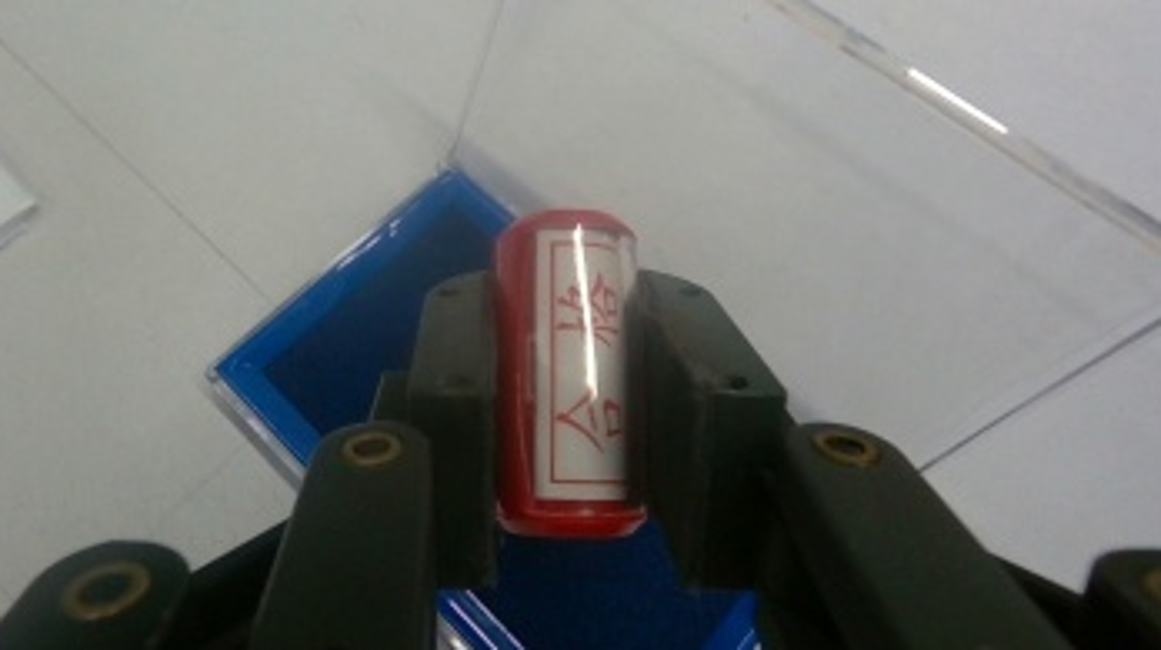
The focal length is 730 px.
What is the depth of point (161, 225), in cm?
21.0
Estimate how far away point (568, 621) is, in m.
0.157
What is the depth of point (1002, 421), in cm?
19.3
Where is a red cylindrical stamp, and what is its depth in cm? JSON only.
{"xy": [565, 268], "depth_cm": 9.6}
